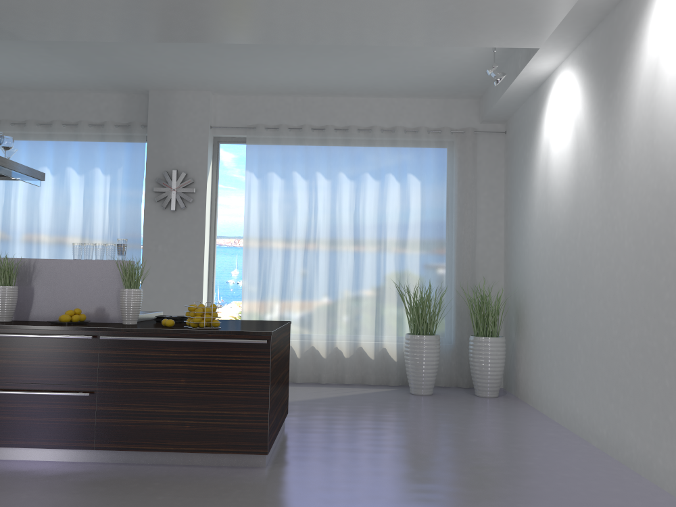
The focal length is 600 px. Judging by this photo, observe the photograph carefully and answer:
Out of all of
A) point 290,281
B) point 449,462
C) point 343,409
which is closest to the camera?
point 449,462

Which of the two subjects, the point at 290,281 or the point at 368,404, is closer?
the point at 368,404

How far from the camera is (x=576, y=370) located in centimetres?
490

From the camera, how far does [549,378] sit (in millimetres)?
5543

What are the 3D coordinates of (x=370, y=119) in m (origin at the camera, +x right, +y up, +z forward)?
(0.40, 1.65, 7.38)

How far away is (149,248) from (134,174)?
0.93m

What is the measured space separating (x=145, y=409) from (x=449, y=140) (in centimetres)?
493

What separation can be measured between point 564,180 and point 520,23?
143cm

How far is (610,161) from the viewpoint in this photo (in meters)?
4.34

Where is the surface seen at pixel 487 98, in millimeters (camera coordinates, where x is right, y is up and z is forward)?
(1740, 1803, 6969)

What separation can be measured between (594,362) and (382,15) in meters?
3.08

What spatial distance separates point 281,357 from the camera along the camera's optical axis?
4377mm

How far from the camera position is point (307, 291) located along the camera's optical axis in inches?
283

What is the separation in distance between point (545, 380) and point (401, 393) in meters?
1.62

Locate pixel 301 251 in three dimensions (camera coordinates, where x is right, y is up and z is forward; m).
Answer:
(-0.44, 0.02, 7.19)

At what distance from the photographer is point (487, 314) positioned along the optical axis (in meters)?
6.69

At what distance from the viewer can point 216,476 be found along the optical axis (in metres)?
3.57

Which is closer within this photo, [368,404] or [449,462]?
[449,462]

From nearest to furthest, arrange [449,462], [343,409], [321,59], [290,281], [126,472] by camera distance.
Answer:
1. [126,472]
2. [449,462]
3. [343,409]
4. [321,59]
5. [290,281]

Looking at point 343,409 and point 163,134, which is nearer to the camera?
point 343,409

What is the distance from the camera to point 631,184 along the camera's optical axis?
4003 millimetres

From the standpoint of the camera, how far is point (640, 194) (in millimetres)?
3881

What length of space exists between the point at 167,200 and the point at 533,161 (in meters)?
4.17
